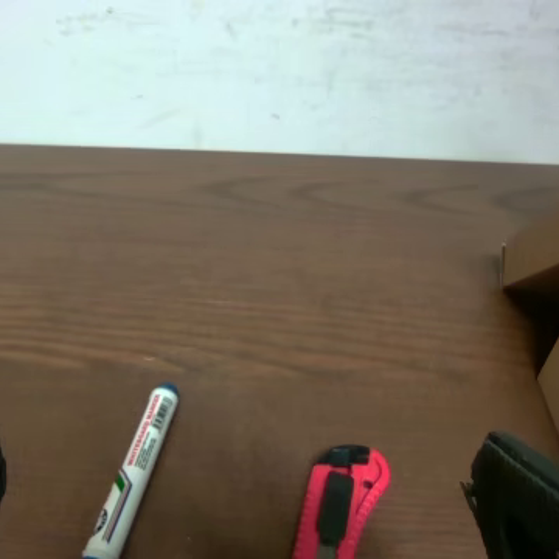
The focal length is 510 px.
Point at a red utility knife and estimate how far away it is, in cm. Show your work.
Pixel: (348, 479)
Edges: (306, 497), (370, 512)
Apparent size = sqrt((370 - 306)^2 + (512 - 497)^2) = 66 px
Physical size ≈ 3.0 cm
Depth = focal length * physical size / apparent size = 510 * 3.0 / 66 = 23.2 cm
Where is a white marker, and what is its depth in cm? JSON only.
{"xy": [111, 525], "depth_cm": 22.0}
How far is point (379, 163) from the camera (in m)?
0.577
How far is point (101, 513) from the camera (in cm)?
22.6
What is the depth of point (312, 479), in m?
0.246
